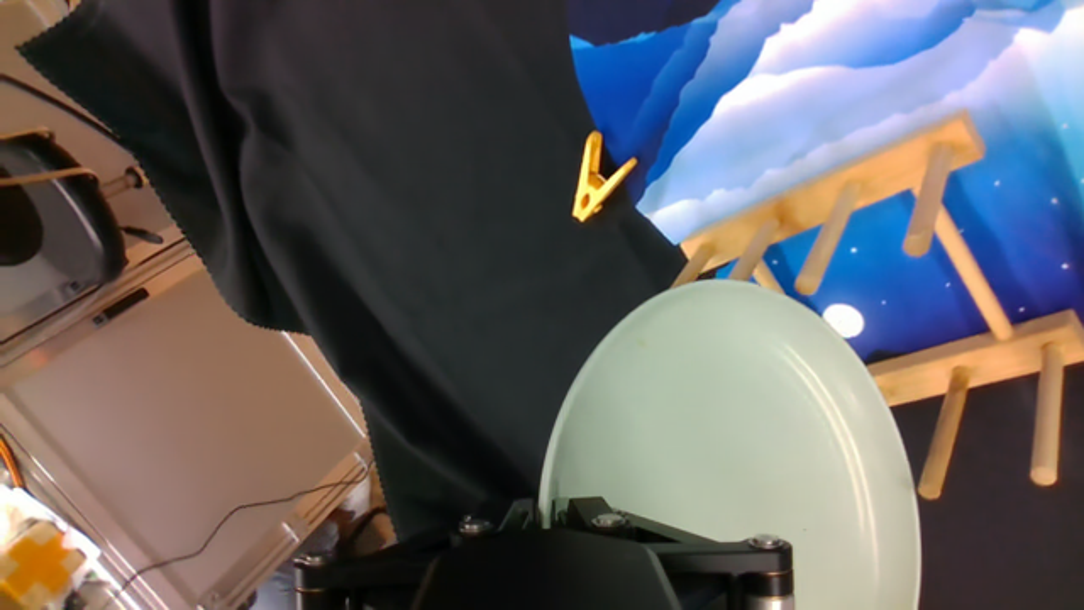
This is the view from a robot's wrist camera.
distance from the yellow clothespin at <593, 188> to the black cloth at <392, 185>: 17.3 cm
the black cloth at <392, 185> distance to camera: 55.4 cm
